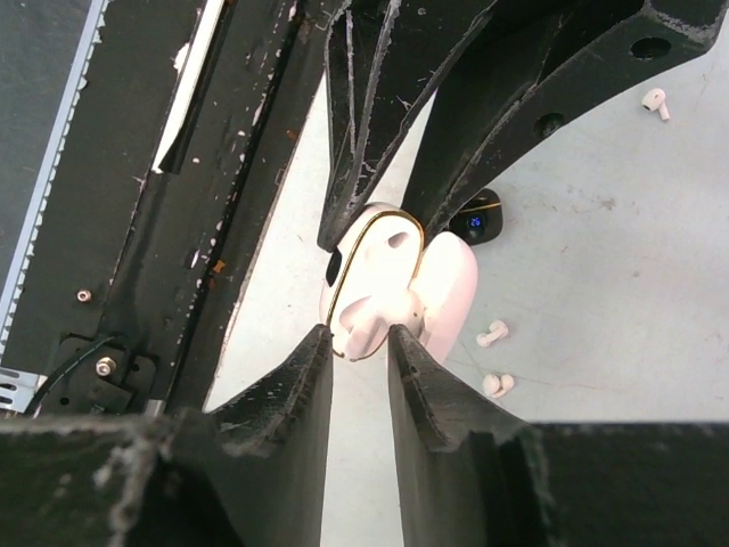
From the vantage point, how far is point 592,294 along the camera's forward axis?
438 mm

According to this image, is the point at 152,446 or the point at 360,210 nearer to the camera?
the point at 152,446

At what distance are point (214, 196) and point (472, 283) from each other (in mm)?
264

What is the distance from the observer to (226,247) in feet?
1.254

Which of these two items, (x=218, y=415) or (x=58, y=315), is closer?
(x=218, y=415)

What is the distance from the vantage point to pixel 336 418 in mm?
413

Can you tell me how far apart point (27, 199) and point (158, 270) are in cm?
10.1

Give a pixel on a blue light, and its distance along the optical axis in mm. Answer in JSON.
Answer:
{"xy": [474, 220], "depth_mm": 383}

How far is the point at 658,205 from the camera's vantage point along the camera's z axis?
1.433ft

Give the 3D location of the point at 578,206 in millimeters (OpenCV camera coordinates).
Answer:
(184, -57, 422)

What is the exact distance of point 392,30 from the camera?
114 mm

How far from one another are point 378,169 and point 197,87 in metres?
0.259

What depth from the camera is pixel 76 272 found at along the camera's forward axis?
1.159 ft

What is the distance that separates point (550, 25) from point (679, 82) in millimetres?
386

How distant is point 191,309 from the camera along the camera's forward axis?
375 millimetres

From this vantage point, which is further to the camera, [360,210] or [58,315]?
[58,315]

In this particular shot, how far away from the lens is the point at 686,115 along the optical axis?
1.402 feet

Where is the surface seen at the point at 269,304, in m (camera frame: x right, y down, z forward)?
(-0.075, 0.025, 0.388)
